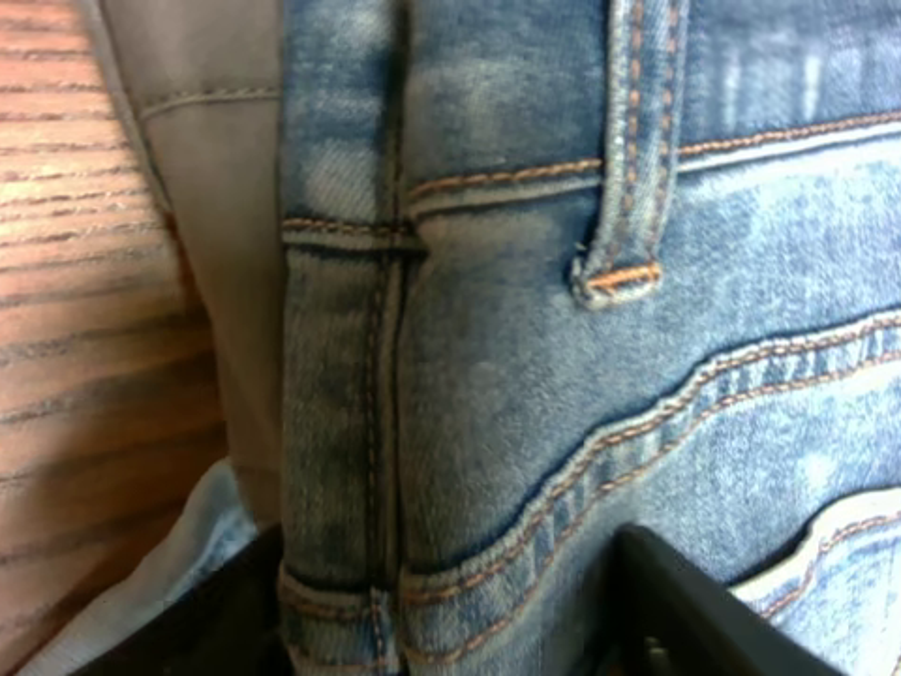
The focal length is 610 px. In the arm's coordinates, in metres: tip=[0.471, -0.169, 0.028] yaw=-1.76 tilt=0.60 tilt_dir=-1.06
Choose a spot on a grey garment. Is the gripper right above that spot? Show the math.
Grey garment: at (211, 113)
Spot straight below the gripper: (456, 559)
Gap right in the image ≈ -0.033 m
Gap up in the image ≈ 0.066 m
Image right, in the arm's axes = (cos(yaw), sin(yaw)) = (cos(-1.76), sin(-1.76)) = (-0.188, -0.982)
Image up, in the arm's axes = (-sin(yaw), cos(yaw)) = (0.982, -0.188)
Move = gap right × image right + gap up × image up = -0.033 × (-0.188, -0.982) + 0.066 × (0.982, -0.188) = (0.071, 0.020) m
Target = tip + move = (0.471, -0.169) + (0.071, 0.020) = (0.542, -0.149) m
Length of the move = √(0.071² + 0.020²) = 0.074 m
Lined up (within 0.02 m)? 0.074 ≥ 0.02, so no
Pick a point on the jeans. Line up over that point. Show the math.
Jeans: at (764, 376)
Spot straight below the gripper: (456, 559)
Gap right in the image ≈ 0.050 m
Gap up in the image ≈ 0.028 m
Image right, in the arm's axes = (cos(yaw), sin(yaw)) = (cos(-1.76), sin(-1.76)) = (-0.188, -0.982)
Image up, in the arm's axes = (-sin(yaw), cos(yaw)) = (0.982, -0.188)
Move = gap right × image right + gap up × image up = 0.050 × (-0.188, -0.982) + 0.028 × (0.982, -0.188) = (0.018, -0.054) m
Target = tip + move = (0.471, -0.169) + (0.018, -0.054) = (0.489, -0.223) m
Length of the move = √(0.018² + (-0.054)²) = 0.057 m
Lined up before the move (within 0.02 m)? 0.057 ≥ 0.02, so no
